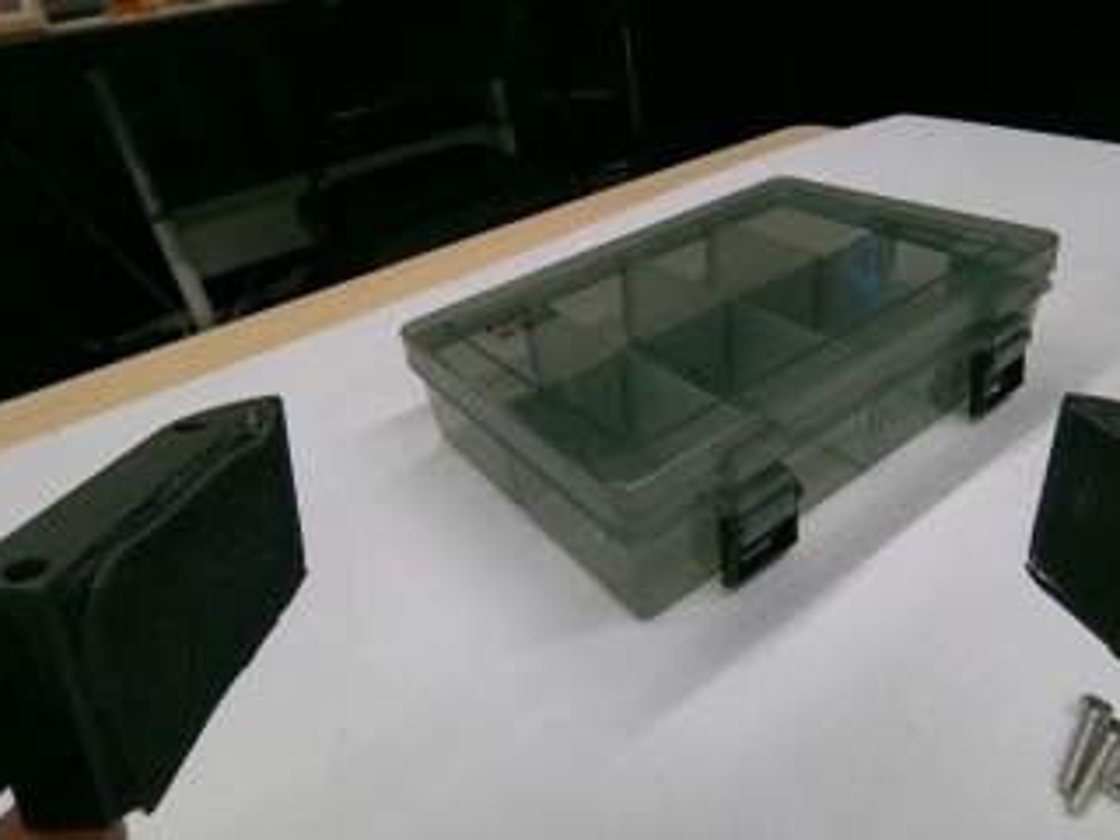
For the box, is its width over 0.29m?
no
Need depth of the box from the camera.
Its depth is about 0.265m.
